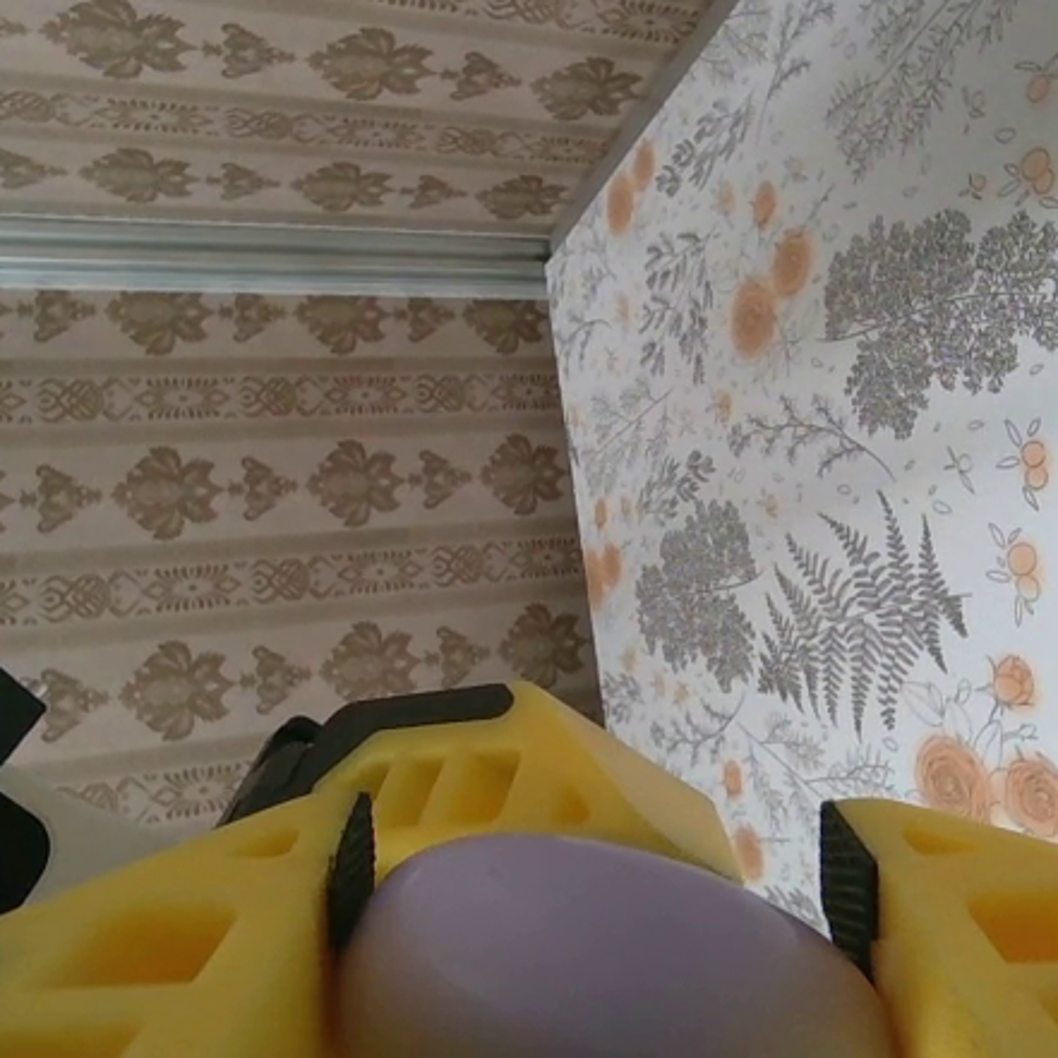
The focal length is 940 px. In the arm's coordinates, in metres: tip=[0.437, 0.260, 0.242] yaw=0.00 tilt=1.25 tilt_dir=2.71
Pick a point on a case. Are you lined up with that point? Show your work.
Case: at (612, 963)
Spot straight below the gripper: (648, 831)
Gap right in the picture ~ 0.023 m, ignoring height (the point only appears left of the landing spot because of the viewpoint)
Gap up in the picture ~ 0.001 m
Picture right, in the arm's axes = (cos(yaw), sin(yaw)) = (cos(0.00), sin(0.00)) = (1.000, 0.000)
Picture up, in the arm's axes = (-sin(yaw), cos(yaw)) = (0.000, 1.000)
Move = gap right * picture right + gap up * picture up = 0.023 * (1.000, 0.000) + 0.001 * (0.000, 1.000) = (0.023, 0.001) m
New position = tip + move = (0.437, 0.260) + (0.023, 0.001) = (0.460, 0.261) m
Distance to move = sqrt(0.023**2 + 0.001**2) = 0.023 m
Lined up (within 0.02 m)? 0.023 >= 0.02, so no
